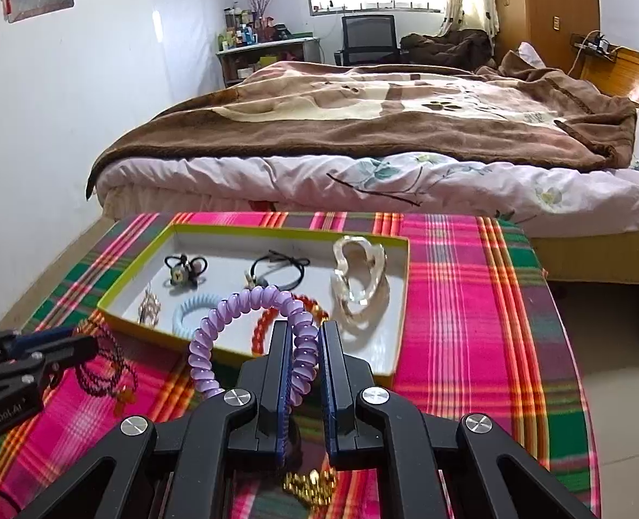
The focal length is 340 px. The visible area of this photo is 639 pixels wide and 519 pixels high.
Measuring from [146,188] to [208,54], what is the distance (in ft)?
6.44

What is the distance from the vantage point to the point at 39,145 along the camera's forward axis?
3.236 feet

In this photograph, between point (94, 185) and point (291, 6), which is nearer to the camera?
point (94, 185)

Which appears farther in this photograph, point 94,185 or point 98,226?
point 98,226

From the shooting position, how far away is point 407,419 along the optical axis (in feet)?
0.23

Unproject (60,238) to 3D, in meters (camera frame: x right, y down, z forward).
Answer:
(-1.172, -0.087, 1.182)

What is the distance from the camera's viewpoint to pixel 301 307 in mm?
123

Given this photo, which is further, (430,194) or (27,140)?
(27,140)

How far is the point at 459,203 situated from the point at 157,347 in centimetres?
55.5

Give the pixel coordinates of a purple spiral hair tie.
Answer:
(248, 304)

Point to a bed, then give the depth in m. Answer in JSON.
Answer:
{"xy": [386, 138], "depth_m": 0.731}

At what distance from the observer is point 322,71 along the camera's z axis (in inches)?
66.53

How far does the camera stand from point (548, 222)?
0.56 meters

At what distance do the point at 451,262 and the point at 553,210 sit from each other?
1.351 feet

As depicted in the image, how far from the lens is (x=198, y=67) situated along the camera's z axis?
6.603ft

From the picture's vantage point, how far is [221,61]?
2.25 m

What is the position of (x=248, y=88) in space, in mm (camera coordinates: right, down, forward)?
(-253, -623, 1089)

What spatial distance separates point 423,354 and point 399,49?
103.32 inches

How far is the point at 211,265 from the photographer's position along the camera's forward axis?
1.171 feet
